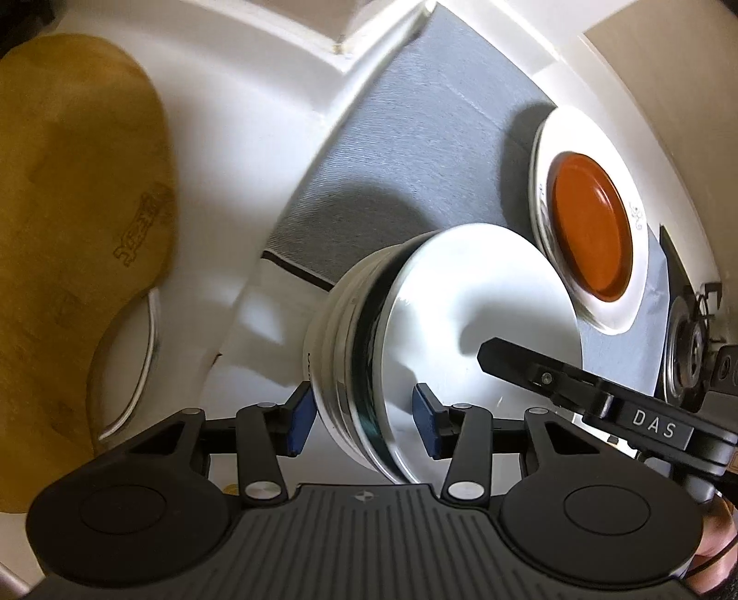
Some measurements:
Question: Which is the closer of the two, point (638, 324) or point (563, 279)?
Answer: point (563, 279)

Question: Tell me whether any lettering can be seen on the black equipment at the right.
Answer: Yes, there is lettering.

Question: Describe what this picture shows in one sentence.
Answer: A black gripper is positioned at a stack of round dishes on a white surface, with a grey mat, more plates and a brown board nearby.

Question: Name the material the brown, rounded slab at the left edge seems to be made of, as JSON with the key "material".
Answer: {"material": "wood"}

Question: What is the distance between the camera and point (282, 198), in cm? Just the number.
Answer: 19

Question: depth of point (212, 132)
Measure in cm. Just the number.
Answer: 17

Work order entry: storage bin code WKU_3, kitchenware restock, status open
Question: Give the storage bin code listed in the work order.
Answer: WKU_3

